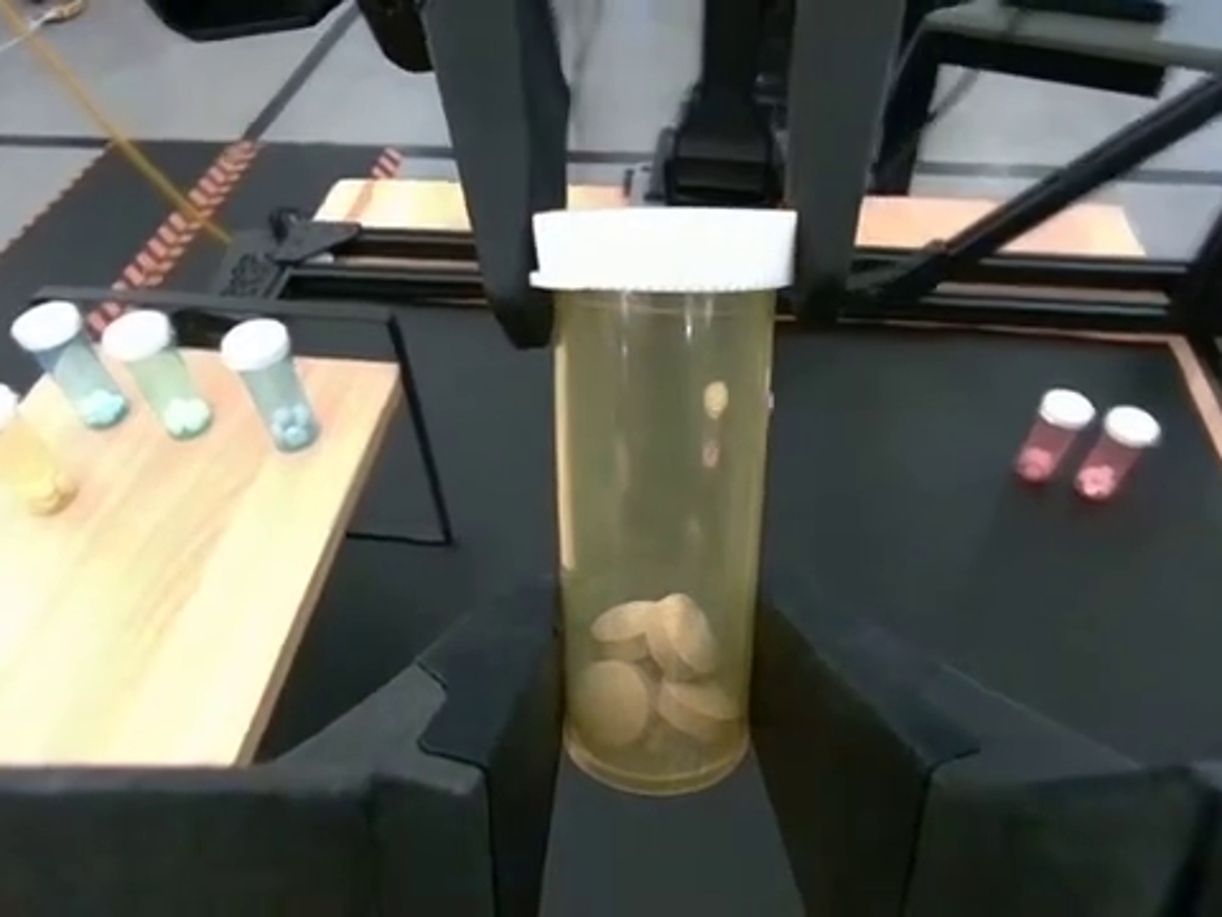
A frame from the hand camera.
The estimated length of the white cap at column 640, row 250 is 2.5 cm.
Of the pair the white cap at column 640, row 250 and the pink bottle at column 1065, row 411, the one farther out is the pink bottle.
